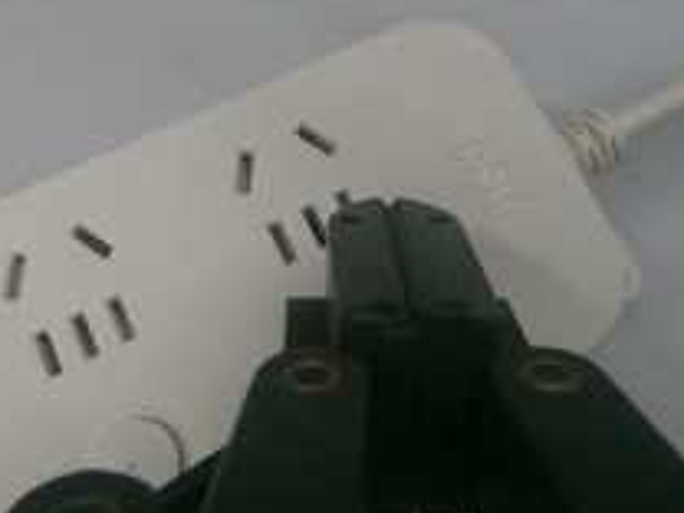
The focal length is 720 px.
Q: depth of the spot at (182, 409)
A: Approximately 0.114 metres.
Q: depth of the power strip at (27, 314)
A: Approximately 0.115 metres.
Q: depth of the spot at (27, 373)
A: Approximately 0.113 metres.
